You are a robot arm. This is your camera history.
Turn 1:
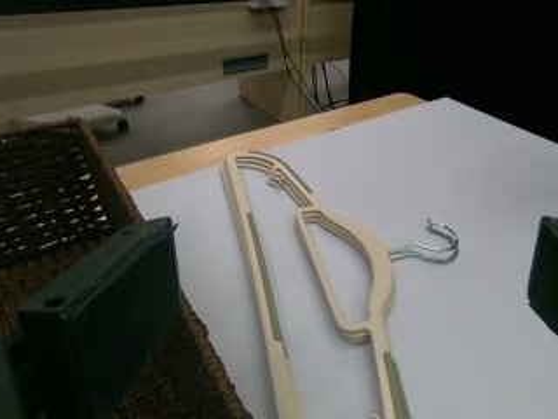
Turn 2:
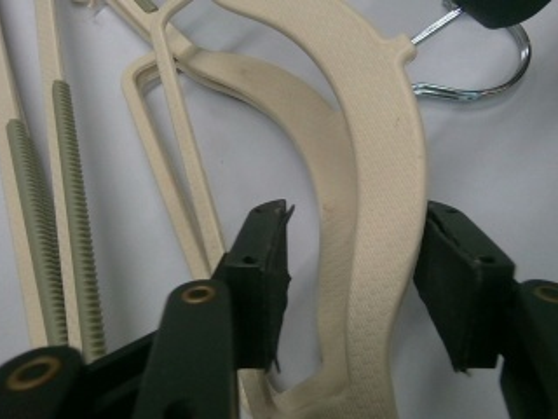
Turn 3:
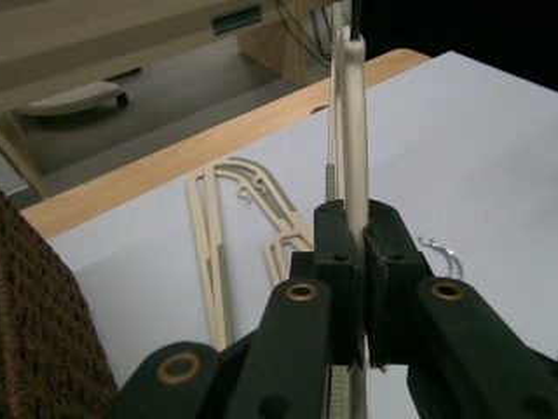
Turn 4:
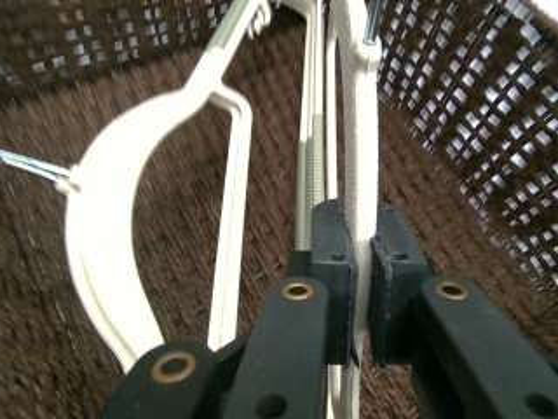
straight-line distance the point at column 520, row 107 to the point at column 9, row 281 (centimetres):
26.3
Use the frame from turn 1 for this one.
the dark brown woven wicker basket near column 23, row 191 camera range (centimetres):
33.0
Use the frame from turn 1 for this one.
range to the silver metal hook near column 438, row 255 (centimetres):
36.2
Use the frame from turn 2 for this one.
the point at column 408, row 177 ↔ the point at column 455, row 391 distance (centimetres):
6.8
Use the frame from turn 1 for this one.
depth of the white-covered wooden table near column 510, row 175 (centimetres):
47.8
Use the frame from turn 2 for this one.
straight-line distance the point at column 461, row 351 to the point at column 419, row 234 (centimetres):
2.5
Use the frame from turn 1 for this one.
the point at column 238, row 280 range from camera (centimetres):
34.0
